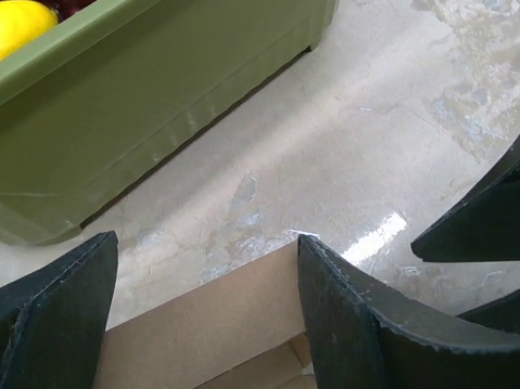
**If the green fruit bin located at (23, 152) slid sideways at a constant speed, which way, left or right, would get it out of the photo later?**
right

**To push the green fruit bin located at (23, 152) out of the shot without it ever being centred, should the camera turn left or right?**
right

